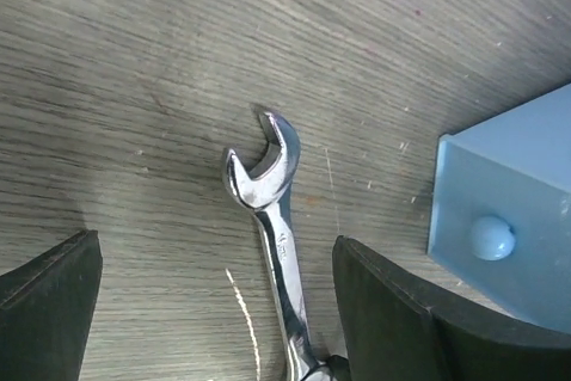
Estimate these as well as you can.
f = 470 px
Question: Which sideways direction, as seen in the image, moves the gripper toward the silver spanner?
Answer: right

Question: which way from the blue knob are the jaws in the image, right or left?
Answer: left

